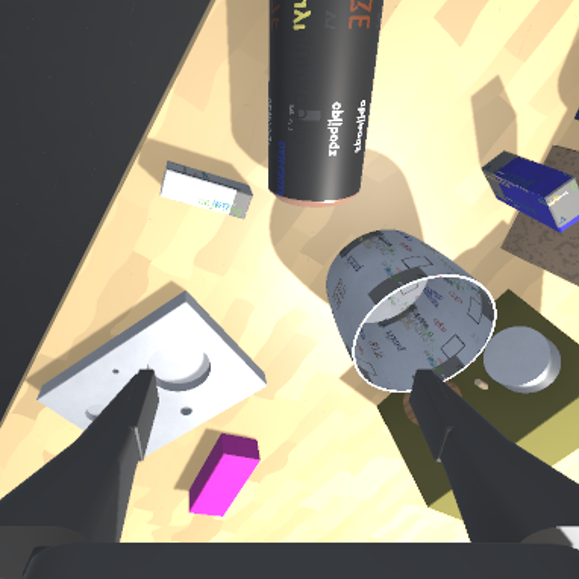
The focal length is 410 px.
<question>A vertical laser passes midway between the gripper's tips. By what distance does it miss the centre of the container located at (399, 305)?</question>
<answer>Approximately 12 cm</answer>
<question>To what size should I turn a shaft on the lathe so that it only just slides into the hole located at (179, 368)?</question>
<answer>Approximately 5 cm</answer>
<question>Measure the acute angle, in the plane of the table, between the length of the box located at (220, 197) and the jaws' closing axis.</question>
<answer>Approximately 19°</answer>
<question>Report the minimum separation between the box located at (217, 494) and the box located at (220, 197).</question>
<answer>Approximately 22 cm</answer>
